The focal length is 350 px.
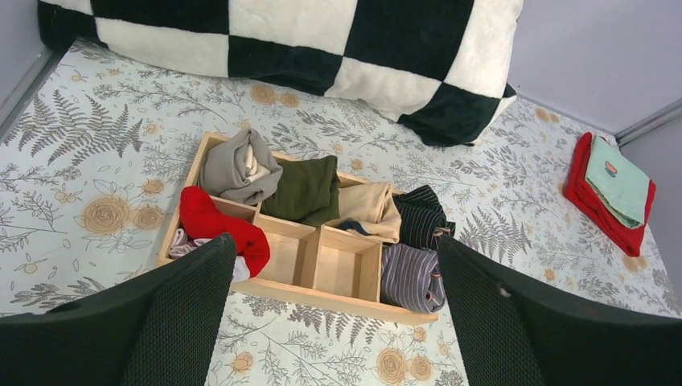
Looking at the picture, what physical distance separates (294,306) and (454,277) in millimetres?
305

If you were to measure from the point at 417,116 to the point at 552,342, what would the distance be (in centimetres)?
51.1

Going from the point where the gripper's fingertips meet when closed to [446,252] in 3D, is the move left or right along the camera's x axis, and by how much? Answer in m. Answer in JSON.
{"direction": "right", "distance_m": 0.043}

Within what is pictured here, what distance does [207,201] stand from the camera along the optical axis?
1.141 ft

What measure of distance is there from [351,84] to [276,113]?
0.386ft

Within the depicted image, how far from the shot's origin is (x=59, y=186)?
0.36 metres

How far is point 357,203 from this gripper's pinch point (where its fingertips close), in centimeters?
26.5

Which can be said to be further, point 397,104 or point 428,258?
point 397,104

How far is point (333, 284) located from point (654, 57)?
0.82 meters

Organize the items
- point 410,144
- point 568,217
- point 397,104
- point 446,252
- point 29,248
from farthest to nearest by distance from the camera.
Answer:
point 568,217 > point 410,144 > point 397,104 > point 29,248 > point 446,252

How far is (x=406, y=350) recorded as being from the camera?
0.43m

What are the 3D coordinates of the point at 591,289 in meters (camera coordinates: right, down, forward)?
(0.435, 0.161, 0.597)

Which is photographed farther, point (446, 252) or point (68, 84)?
point (68, 84)

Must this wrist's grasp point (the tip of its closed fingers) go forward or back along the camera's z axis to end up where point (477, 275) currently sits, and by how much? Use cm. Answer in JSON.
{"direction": "back", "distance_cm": 4.3}

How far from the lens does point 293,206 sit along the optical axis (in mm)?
386

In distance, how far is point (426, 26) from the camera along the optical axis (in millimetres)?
443

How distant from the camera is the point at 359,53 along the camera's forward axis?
45.0cm

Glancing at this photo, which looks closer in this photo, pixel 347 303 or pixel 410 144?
pixel 347 303

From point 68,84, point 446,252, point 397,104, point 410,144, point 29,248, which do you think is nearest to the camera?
point 446,252

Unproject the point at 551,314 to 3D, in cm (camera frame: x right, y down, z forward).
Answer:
(4.3, 2.4, 7.0)

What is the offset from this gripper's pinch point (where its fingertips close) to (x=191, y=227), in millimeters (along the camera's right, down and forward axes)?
(-144, 11, 183)

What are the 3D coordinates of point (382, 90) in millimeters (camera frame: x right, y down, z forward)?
(57, -154, 499)

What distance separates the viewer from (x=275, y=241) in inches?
16.54

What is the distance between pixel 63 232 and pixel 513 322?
417mm

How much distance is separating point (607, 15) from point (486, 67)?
0.36m

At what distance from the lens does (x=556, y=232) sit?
2.064 ft

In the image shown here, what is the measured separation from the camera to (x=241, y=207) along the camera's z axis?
0.37m
